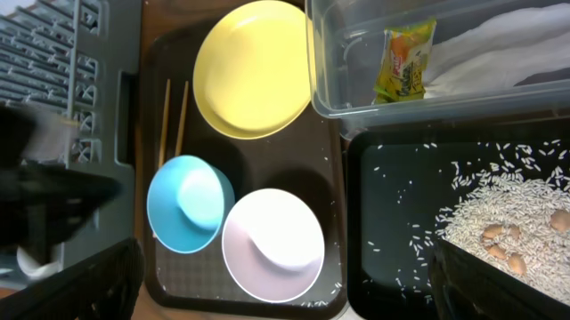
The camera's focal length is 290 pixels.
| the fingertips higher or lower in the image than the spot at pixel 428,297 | higher |
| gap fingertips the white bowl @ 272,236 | 26.7 cm |
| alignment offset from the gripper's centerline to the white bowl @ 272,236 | 1.4 cm left; 16.3 cm down |
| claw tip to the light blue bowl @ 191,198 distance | 33.8 cm |
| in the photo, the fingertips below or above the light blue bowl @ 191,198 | below |
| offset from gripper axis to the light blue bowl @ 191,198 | 13.1 cm left; 14.9 cm down |
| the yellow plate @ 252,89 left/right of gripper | left |
